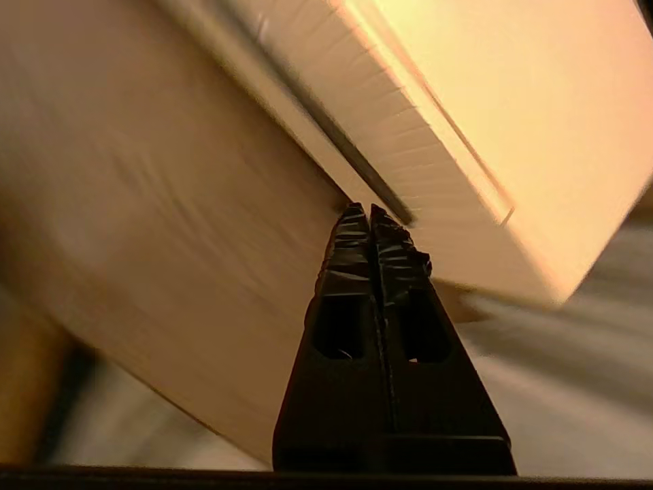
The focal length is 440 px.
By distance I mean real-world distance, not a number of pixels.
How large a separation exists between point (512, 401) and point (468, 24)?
1.893 feet

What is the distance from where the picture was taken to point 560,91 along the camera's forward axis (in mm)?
452

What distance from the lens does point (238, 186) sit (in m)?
0.768

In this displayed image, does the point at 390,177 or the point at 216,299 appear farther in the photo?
the point at 216,299

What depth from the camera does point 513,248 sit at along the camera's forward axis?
46.0cm

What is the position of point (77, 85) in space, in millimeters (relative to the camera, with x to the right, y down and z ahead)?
(-379, -243, 661)

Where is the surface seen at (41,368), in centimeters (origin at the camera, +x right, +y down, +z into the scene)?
(-42.7, 18.5, 64.8)

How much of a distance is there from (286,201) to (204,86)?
241mm

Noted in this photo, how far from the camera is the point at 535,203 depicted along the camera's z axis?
1.466ft

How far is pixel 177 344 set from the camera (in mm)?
741

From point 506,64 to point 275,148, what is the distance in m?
0.455

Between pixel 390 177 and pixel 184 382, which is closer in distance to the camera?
pixel 390 177

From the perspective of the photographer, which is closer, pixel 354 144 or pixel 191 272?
pixel 354 144

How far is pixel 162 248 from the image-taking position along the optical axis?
0.724 m

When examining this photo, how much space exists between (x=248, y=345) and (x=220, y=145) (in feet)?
1.172

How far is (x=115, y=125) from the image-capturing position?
68.5 cm

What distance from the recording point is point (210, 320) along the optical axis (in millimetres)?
760

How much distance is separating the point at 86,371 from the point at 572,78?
77.6 centimetres

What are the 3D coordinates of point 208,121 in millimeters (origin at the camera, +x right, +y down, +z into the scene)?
(-201, -209, 742)

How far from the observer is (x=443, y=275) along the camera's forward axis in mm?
666

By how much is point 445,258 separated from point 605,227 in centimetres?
19.6
